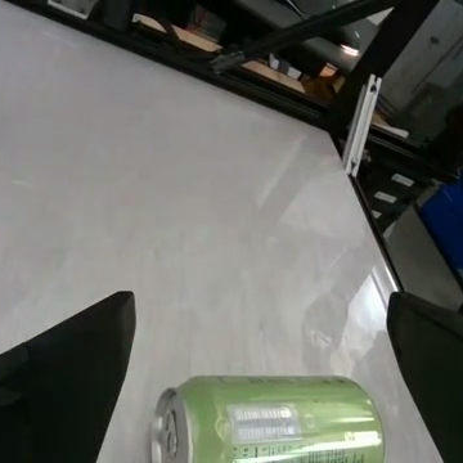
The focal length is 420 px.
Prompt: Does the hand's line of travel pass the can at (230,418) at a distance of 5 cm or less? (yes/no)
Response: no

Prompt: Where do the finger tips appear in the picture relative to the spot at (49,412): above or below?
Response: above

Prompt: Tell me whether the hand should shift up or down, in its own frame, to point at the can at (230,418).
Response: down

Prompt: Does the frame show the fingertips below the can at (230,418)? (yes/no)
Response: no

